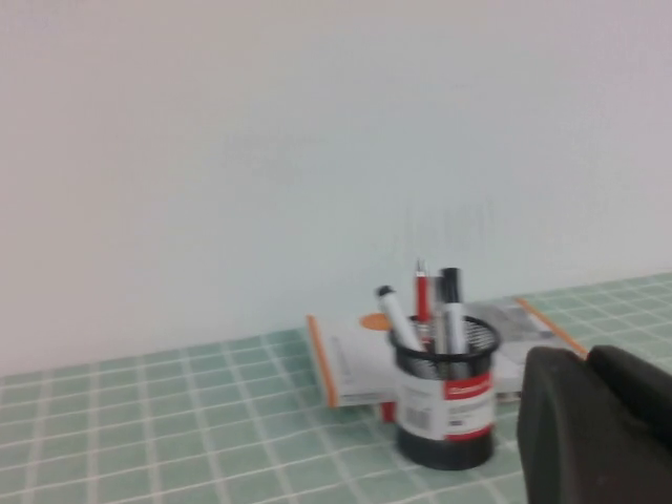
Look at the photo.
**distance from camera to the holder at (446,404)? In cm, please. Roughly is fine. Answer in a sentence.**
The distance between the lens and the holder at (446,404) is 50 cm.

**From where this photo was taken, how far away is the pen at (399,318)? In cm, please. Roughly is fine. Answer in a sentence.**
From where the picture was taken, the pen at (399,318) is about 52 cm away.

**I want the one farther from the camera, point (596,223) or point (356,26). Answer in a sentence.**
Between point (596,223) and point (356,26), the more distant from the lens is point (596,223).

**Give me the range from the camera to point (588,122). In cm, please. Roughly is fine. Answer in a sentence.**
Measured from the camera, point (588,122) is 82 cm away.

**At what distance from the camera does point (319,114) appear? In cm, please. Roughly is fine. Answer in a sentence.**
Point (319,114) has a depth from the camera of 71 cm.

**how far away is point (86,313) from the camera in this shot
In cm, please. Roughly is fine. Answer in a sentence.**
The distance between the camera and point (86,313) comes out to 71 cm.

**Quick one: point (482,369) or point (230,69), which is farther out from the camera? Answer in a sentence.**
Measured from the camera, the farther of point (230,69) and point (482,369) is point (230,69).

